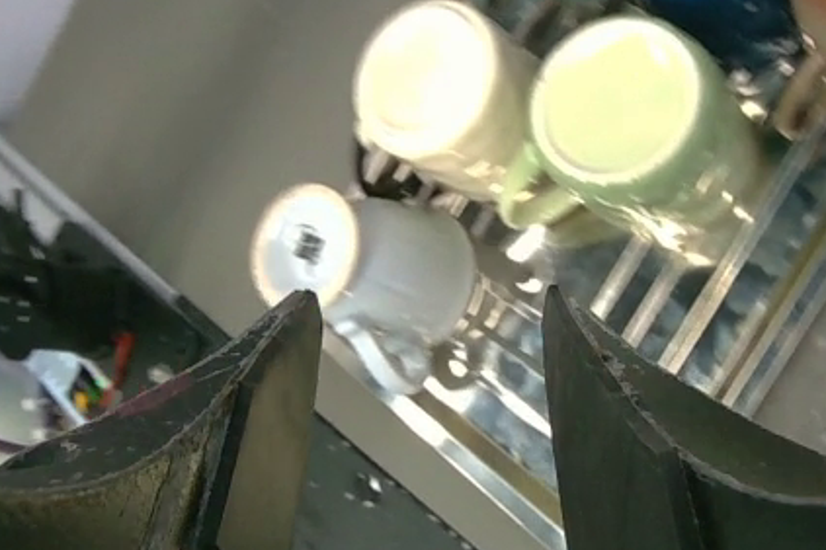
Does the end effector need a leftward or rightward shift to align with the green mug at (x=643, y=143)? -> right
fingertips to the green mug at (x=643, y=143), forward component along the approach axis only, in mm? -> 135
